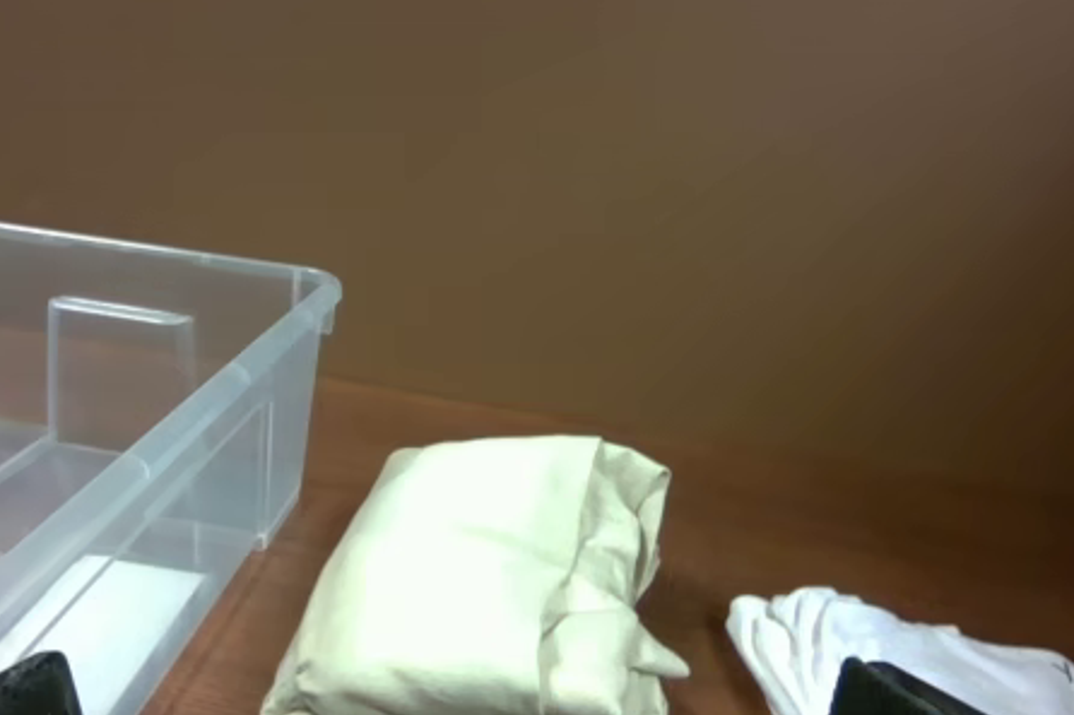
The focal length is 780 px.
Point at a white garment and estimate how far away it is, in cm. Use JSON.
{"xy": [473, 665], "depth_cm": 27.9}
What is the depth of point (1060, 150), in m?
0.51
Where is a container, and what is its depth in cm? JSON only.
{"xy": [13, 396], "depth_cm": 50.4}
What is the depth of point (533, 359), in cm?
62.5
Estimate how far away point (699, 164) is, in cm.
54.4
